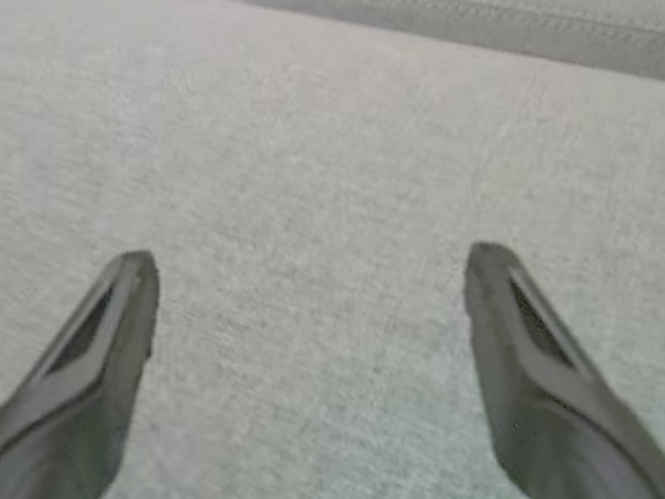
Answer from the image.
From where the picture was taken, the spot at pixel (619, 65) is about 436 millimetres away.
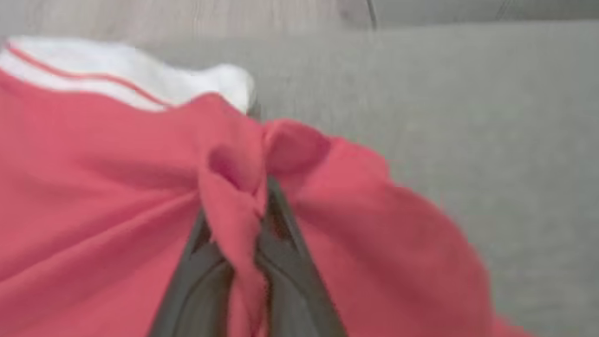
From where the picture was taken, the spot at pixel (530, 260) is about 168 millimetres away.
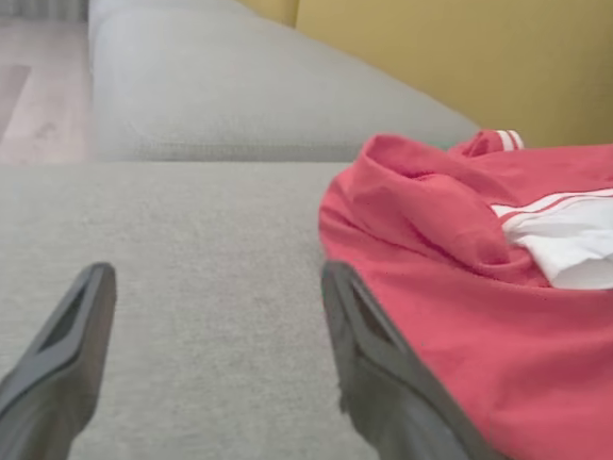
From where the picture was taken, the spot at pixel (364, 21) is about 1266 millimetres away.
